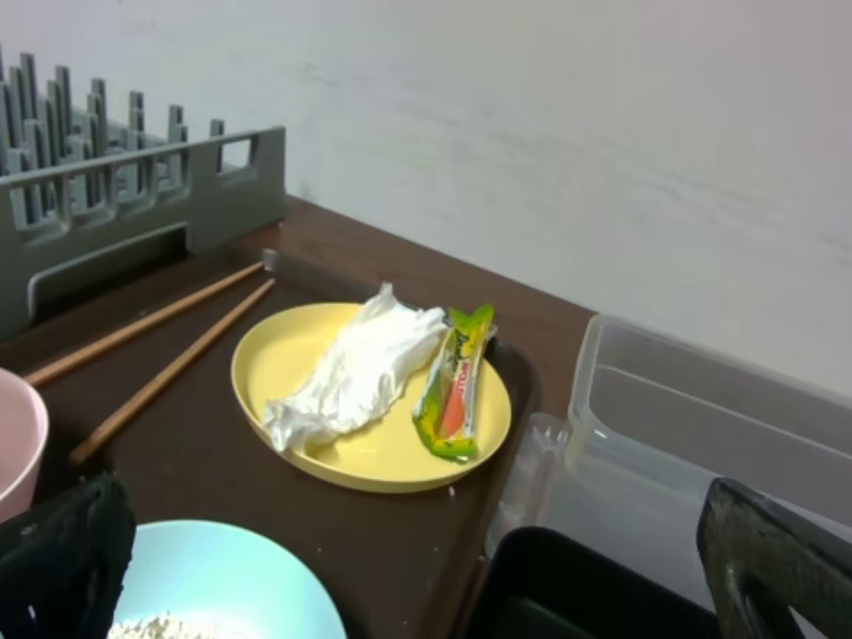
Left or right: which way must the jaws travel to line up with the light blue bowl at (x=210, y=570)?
left

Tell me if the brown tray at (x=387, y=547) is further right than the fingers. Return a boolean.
false

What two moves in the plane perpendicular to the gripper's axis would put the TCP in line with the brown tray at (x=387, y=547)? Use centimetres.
left by 1.1 cm, down by 15.8 cm

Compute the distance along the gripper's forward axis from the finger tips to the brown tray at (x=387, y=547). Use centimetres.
around 14.6 cm

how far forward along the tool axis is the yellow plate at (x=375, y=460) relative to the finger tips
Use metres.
around 0.203 m

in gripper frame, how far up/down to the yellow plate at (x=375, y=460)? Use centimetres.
down by 14.8 cm

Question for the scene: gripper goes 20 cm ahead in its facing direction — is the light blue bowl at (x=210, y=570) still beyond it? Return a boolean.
false

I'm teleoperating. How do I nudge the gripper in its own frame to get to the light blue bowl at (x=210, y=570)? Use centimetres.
left by 8.0 cm, down by 11.8 cm, forward by 9.5 cm

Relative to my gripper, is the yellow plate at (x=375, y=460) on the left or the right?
left

